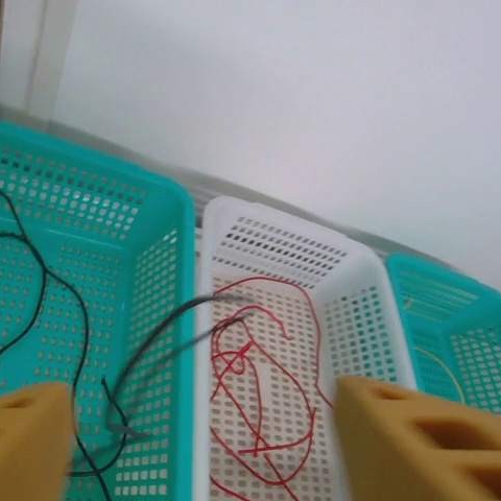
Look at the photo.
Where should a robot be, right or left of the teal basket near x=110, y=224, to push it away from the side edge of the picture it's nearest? left
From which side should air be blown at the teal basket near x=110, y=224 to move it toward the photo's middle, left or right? left
